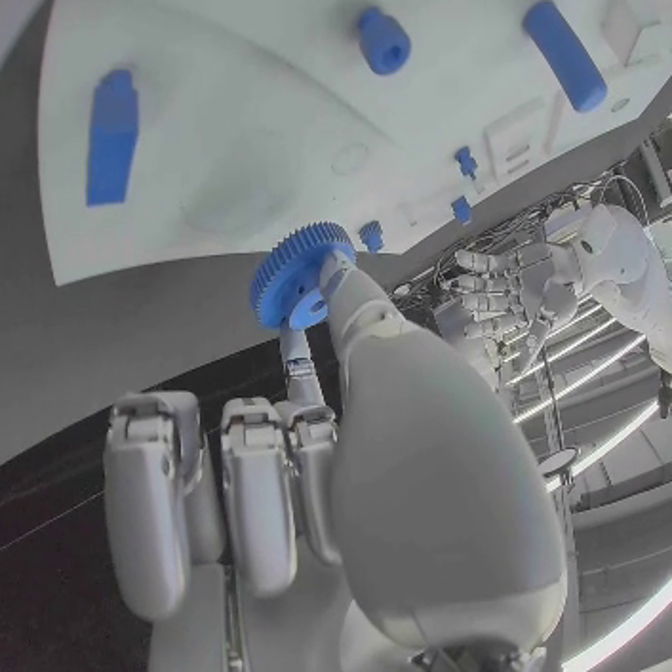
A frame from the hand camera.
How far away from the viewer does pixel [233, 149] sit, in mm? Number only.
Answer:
96
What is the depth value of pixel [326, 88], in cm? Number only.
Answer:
9
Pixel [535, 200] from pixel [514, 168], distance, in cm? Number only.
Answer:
34
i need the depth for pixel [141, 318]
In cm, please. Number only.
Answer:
18
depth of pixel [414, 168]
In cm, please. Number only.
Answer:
17
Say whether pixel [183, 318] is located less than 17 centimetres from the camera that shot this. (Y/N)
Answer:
N
